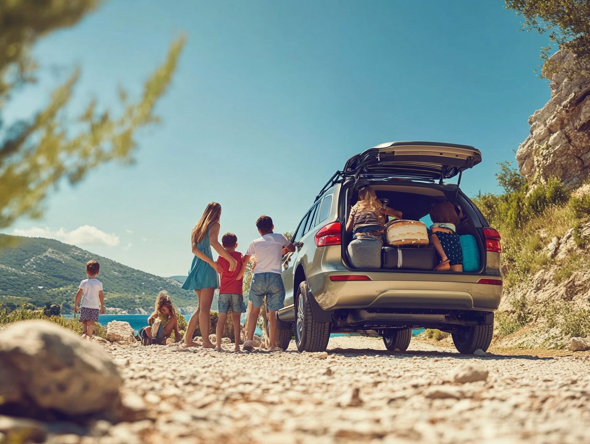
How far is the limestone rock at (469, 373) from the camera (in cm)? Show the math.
Edge pixels: (449, 375), (487, 370)
True span ≈ 25.3 cm
Span in the image = √((487 - 449)² + (375 - 370)²) = 38 px
Focal length ≈ 500 px
Depth = focal length · true span / span in the image = 500 · 25.3 / 38 = 332.9 cm
